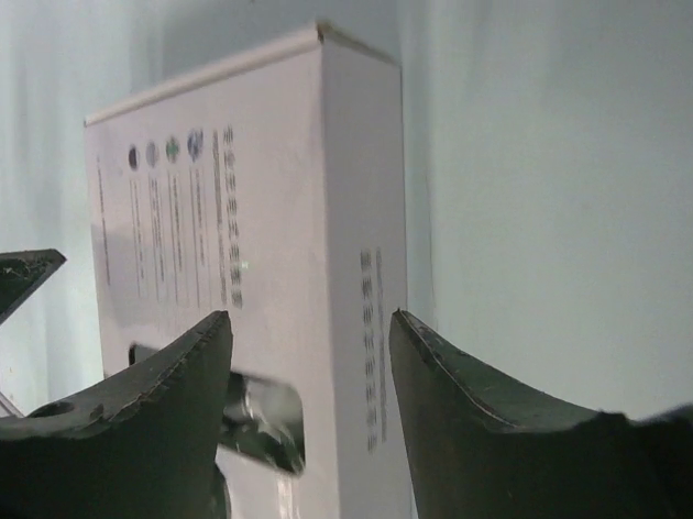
From the wrist camera, does the white box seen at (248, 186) show up left or right of the gripper? left
What's the approach-axis offset to the white box from the fingertips? 8.3 centimetres
